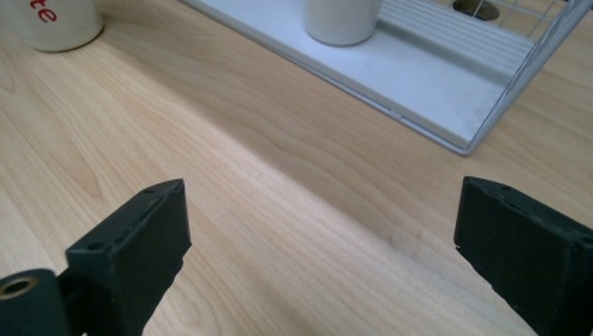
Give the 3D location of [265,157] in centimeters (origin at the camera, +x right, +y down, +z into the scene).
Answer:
(-2.1, -0.7, 21.1)

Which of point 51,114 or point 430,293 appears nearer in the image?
point 430,293

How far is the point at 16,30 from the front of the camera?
0.26m

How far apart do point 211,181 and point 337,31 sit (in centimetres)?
15.5

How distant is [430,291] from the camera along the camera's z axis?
16.5cm

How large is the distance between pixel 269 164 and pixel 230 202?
0.04 meters

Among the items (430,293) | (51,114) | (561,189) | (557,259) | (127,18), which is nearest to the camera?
(557,259)

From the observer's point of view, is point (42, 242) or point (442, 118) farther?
point (442, 118)

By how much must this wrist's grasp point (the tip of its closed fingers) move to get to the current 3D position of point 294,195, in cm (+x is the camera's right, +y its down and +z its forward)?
(-1.0, 1.1, 8.3)

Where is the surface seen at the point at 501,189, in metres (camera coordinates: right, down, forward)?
(0.055, 0.006, 0.081)

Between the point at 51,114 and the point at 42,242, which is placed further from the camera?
the point at 51,114

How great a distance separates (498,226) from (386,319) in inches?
4.03

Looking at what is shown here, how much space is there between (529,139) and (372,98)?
0.12 m

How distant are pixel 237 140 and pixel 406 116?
0.414 ft

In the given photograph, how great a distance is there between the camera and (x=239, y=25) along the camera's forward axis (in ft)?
0.94

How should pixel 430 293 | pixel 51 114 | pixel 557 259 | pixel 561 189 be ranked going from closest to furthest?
1. pixel 557 259
2. pixel 430 293
3. pixel 561 189
4. pixel 51 114

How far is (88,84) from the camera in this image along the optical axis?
0.816 ft

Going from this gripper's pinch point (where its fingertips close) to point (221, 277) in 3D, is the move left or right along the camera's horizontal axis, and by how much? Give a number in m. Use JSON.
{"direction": "left", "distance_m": 0.050}

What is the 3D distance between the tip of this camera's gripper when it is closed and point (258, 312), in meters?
0.09

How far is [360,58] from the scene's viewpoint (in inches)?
9.77

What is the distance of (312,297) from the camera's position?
162 mm

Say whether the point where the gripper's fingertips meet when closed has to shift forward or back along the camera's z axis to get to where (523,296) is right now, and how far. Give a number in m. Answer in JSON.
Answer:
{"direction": "back", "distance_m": 0.042}

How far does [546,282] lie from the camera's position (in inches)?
2.55

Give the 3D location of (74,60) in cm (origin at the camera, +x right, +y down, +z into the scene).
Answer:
(-19.5, -9.4, 26.6)

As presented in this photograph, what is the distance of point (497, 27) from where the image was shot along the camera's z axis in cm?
28.2

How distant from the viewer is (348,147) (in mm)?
218

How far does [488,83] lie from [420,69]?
52 mm
